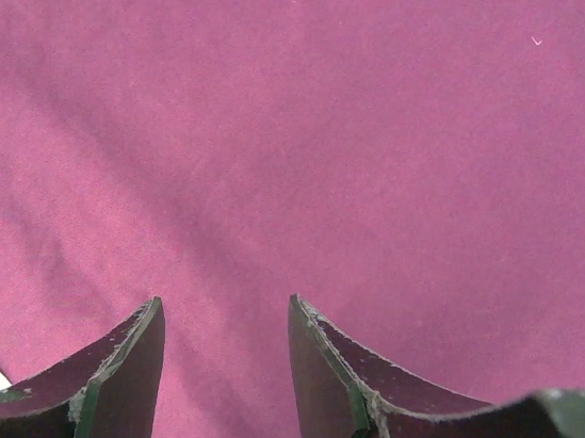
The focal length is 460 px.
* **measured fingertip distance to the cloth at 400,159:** 5.4 in.
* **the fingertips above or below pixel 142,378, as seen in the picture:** Above.
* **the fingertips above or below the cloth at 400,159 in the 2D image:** Below.
